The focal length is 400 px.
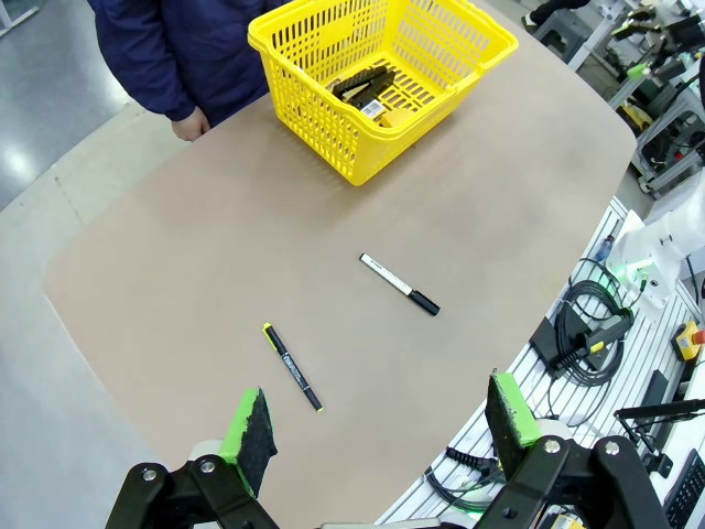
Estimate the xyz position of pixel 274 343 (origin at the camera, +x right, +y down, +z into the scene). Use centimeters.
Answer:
(-10.2, 9.7, 50.9)

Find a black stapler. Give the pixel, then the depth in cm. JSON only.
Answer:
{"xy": [362, 83], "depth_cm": 63.8}

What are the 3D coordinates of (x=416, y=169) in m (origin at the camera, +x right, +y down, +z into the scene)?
(0.106, -0.165, 0.638)

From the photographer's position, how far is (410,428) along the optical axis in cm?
50.8

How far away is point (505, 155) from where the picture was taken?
0.685 metres

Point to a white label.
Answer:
(370, 108)

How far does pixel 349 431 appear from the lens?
495 millimetres

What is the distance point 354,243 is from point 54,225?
59.14 inches

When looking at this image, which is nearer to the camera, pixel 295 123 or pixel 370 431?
pixel 370 431

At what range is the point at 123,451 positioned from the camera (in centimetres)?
116.2

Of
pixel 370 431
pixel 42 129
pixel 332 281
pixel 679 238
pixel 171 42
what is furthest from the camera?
pixel 42 129

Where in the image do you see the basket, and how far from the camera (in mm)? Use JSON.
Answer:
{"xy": [332, 137], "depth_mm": 514}

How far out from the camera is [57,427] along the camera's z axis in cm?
112.8

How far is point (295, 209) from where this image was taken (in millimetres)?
580

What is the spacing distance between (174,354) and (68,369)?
1134 mm

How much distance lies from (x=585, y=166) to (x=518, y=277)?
337mm

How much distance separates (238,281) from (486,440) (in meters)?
0.517

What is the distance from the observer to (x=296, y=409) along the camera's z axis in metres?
0.493

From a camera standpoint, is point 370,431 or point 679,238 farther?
point 679,238

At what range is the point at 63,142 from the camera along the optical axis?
1.480 metres
